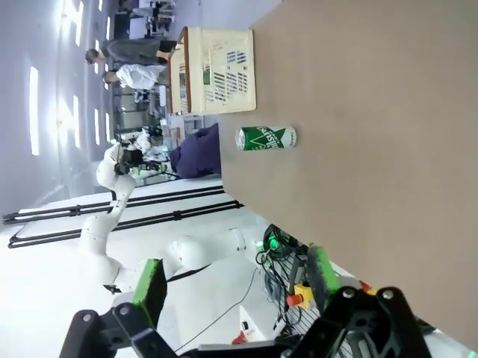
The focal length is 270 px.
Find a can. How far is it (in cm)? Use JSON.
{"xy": [265, 138], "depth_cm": 56.7}
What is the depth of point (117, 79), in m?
3.21
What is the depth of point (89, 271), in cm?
85.5
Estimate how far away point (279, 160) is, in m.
0.70
